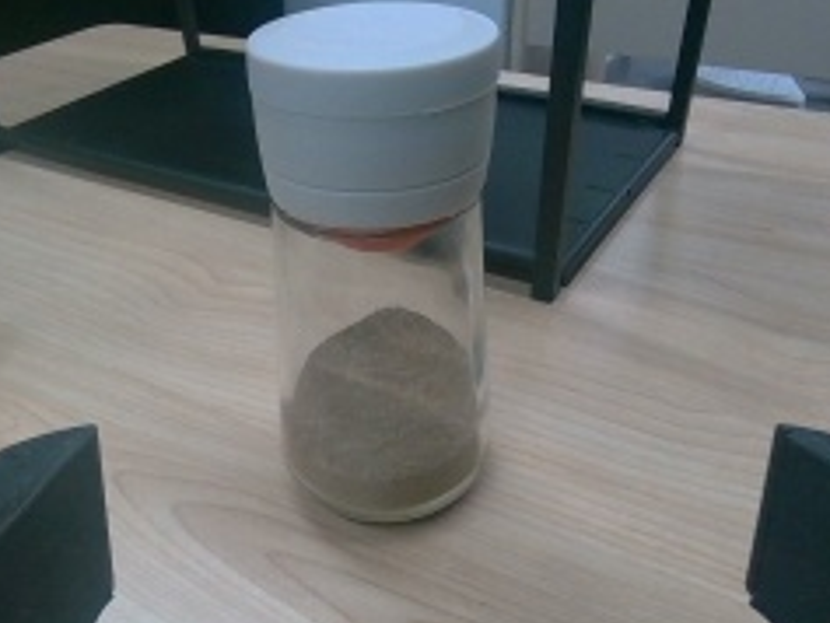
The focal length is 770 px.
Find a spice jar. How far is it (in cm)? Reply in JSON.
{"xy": [372, 71], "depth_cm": 15.3}
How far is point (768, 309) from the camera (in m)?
0.328
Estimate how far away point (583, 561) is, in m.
0.230
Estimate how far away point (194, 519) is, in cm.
25.0
